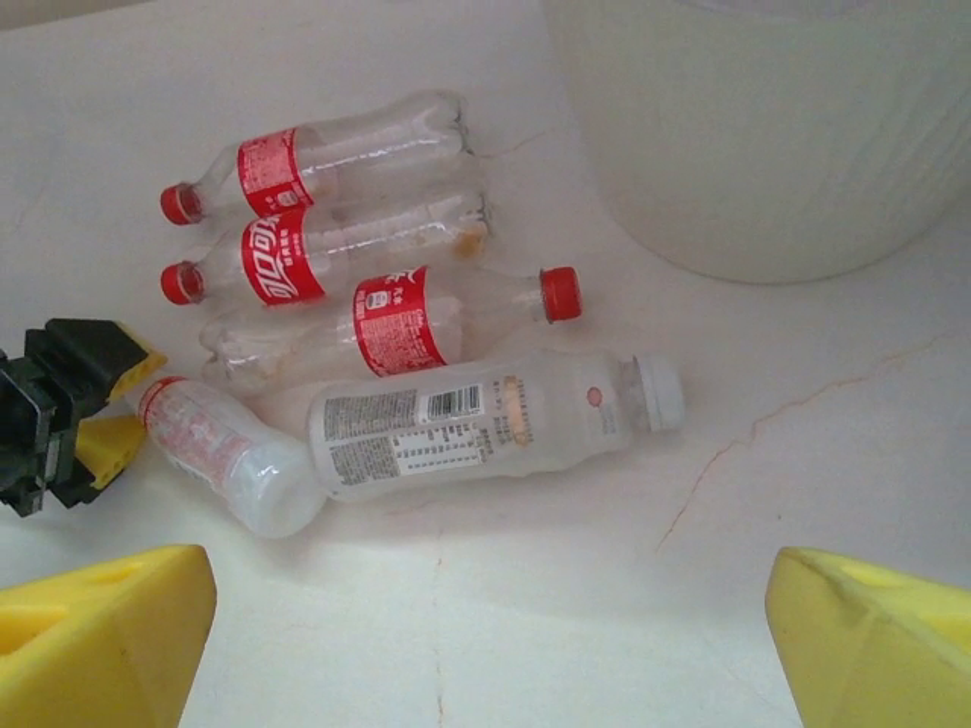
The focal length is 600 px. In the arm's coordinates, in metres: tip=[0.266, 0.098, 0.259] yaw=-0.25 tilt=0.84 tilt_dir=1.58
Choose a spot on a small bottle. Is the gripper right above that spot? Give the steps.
Small bottle: pixel (369, 155)
Spot straight below the gripper: (614, 576)
Gap right in the image ≈ -0.142 m
Gap up in the image ≈ 0.267 m
Image right, in the arm's axes = (cos(yaw), sin(yaw)) = (cos(-0.25), sin(-0.25)) = (0.969, -0.247)
Image up, in the arm's axes = (-sin(yaw), cos(yaw)) = (0.247, 0.969)
Move = gap right × image right + gap up × image up = -0.142 × (0.969, -0.247) + 0.267 × (0.247, 0.969) = (-0.072, 0.294) m
New position = tip + move = (0.266, 0.098) + (-0.072, 0.294) = (0.194, 0.392) m
Distance to move = √((-0.072)² + 0.294²) = 0.303 m
Lined up (within 0.02 m)? 0.303 ≥ 0.02, so no
